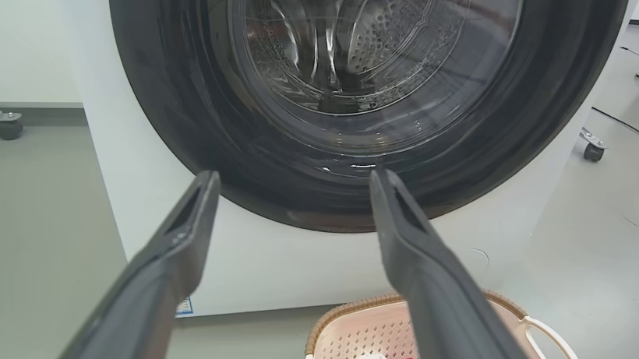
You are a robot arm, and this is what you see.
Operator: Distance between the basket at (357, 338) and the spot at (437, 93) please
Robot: Somewhere around 13.0 in.
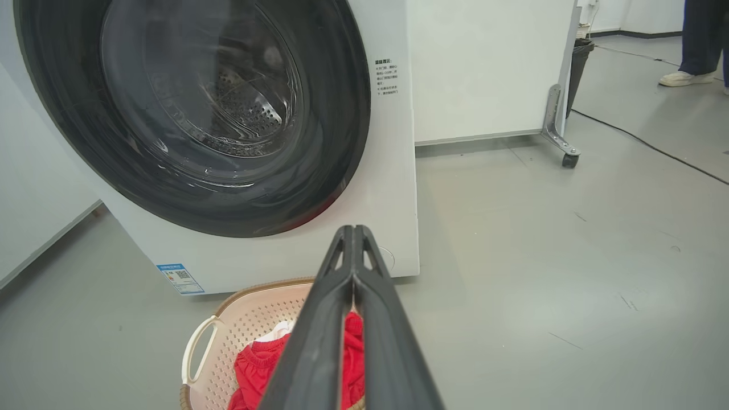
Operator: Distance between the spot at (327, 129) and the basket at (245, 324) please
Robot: Somewhere around 15.4 in.
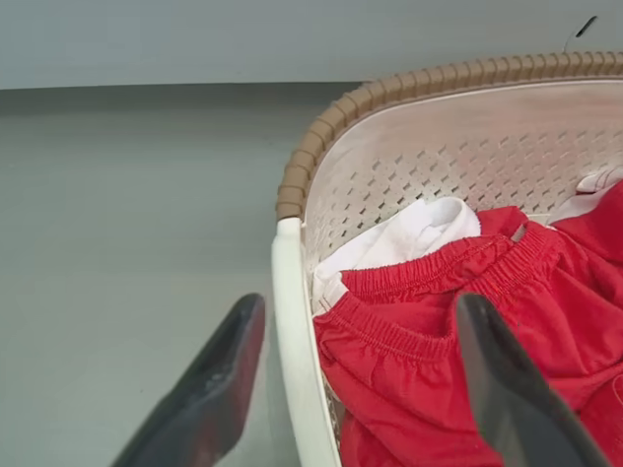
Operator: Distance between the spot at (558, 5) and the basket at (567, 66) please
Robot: Somewhere around 4.6 in.
